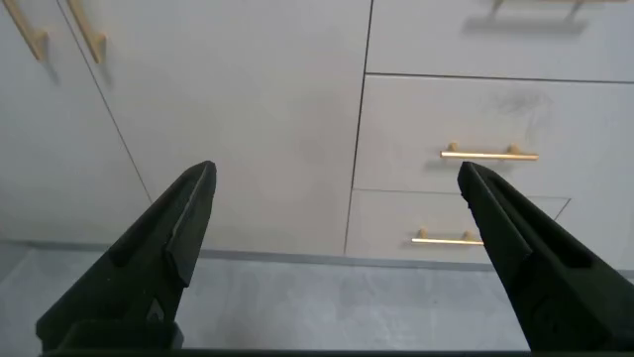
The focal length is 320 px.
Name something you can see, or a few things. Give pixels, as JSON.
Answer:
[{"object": "drawers", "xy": [496, 139]}]

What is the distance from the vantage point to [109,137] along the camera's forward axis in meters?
0.58

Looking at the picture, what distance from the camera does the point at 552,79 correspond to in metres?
0.45

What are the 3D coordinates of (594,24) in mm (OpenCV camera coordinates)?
(345, -190, 397)

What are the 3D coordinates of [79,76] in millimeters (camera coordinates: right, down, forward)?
(-364, -156, 495)

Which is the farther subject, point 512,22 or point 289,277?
point 289,277

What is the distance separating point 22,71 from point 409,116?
0.60m

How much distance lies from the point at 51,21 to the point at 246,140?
30.9cm

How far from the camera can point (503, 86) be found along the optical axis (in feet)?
1.51

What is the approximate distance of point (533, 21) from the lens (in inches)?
15.69

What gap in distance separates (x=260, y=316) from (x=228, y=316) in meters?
0.07

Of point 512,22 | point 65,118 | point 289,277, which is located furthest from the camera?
point 289,277

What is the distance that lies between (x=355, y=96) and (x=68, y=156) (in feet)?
1.82

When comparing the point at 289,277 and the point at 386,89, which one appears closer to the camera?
the point at 386,89

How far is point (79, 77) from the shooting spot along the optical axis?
1.629 feet

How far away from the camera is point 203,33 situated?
17.17 inches

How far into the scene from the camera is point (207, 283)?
0.79 metres

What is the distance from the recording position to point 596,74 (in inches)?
17.40
